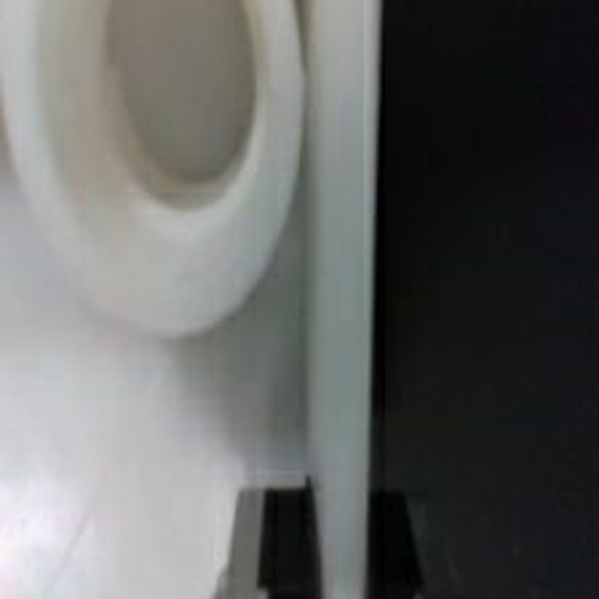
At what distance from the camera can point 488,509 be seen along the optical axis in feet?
0.38
